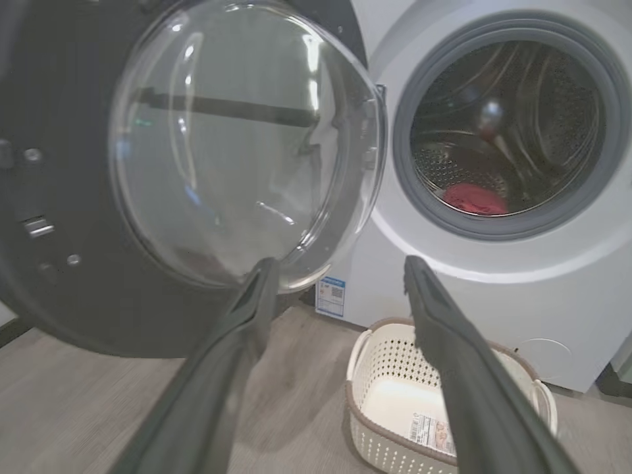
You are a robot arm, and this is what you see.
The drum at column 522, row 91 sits 25.9 inches from the camera.
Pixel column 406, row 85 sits 19.0 inches from the camera.
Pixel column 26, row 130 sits 7.9 inches from the camera.
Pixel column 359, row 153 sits 15.8 inches from the camera.
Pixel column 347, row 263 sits 27.1 inches from the camera.
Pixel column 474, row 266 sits 22.9 inches from the camera.
